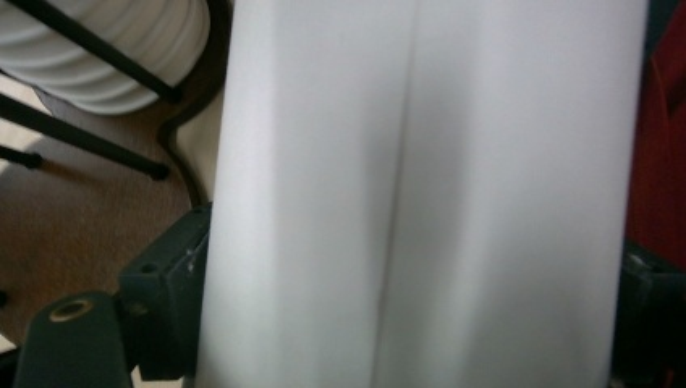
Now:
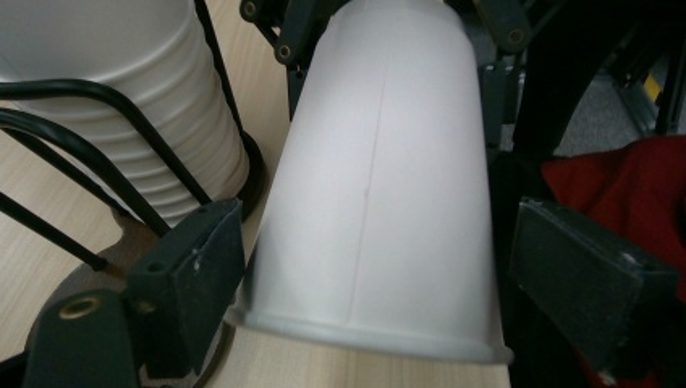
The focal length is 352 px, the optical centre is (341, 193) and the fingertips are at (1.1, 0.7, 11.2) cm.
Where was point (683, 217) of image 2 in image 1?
out of view
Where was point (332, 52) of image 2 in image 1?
out of view
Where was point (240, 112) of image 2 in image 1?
out of view
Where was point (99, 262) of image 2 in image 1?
[31, 160]
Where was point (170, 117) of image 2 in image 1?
out of view
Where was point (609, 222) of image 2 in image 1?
out of view
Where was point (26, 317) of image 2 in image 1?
out of view
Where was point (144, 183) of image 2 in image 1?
[63, 73]
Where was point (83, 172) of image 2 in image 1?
out of view
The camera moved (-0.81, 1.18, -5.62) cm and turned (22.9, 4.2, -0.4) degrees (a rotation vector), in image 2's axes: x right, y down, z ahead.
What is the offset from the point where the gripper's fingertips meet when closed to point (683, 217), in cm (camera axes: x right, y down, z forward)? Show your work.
Match in image 1: out of view, so can't triangulate
Depth ≈ 23.9 cm
Right of the camera ≈ 23.5 cm
Down from the camera ≈ 1.7 cm
From the fingertips = (right, down, depth) − fingertips = (23.5, 1.7, 23.9) − (1.1, 0.7, 11.2) = (22.4, 1.0, 12.7) cm
Between the fingers? no
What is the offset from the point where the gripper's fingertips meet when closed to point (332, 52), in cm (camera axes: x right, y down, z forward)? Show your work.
Match in image 1: out of view, so can't triangulate
Depth ≈ 10.3 cm
Right of the camera = (x − centre x) × depth ÷ focal length = (332 − 341) × 10.3 ÷ 352 = -0.3 cm
Down from the camera = (y − centre y) × depth ÷ focal length = (52 − 193) × 10.3 ÷ 352 = -4.1 cm
From the fingertips = (right, down, depth) − fingertips = (-0.3, -4.1, 10.3) − (1.1, 0.7, 11.2) = (-1.4, -4.8, -0.9) cm
Between the fingers? no
